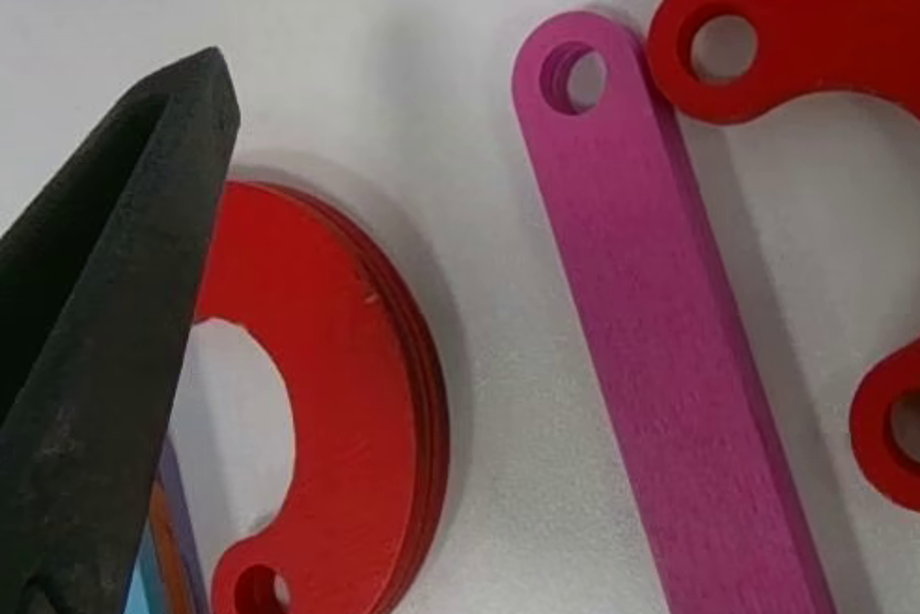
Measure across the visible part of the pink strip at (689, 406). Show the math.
Actual size: about 1.9 cm
Opposite edges: (615, 431), (762, 383)
Size in the image = sqrt((762 - 615)^2 + (431 - 383)^2) = 155 px
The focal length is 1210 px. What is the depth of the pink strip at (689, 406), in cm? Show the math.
Depth = focal length * actual size / size in the image = 1210 * 1.9 / 155 = 14.8 cm
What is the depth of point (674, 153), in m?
0.150
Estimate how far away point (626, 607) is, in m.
0.151
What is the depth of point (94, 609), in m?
0.085
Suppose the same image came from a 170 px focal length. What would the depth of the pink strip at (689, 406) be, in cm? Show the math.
Depth = focal length * actual size / size in the image = 170 * 1.9 / 155 = 2.1 cm
